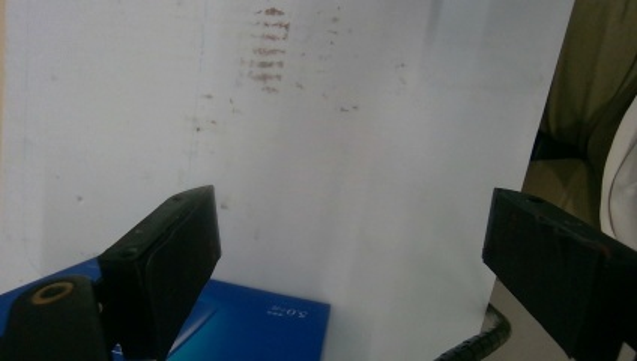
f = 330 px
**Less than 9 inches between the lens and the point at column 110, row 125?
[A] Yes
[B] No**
B

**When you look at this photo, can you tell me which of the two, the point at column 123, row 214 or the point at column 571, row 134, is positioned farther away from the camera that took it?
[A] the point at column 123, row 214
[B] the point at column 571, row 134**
B

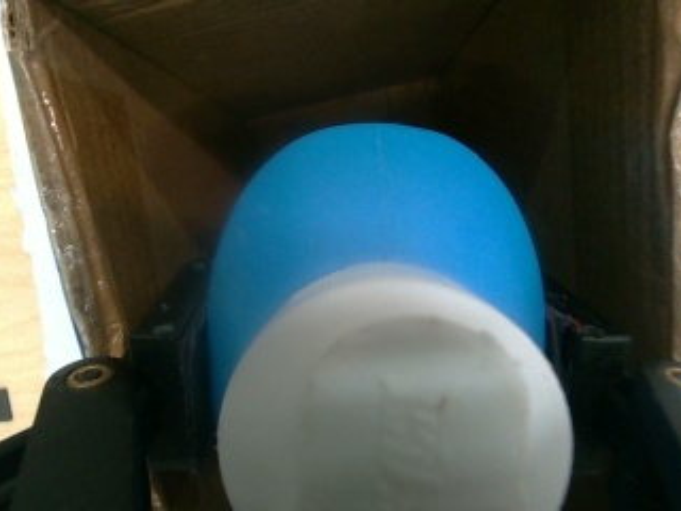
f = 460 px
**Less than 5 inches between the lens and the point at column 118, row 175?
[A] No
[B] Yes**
B

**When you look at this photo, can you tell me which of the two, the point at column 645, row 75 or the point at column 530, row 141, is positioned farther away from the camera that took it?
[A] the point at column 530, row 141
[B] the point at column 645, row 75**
A

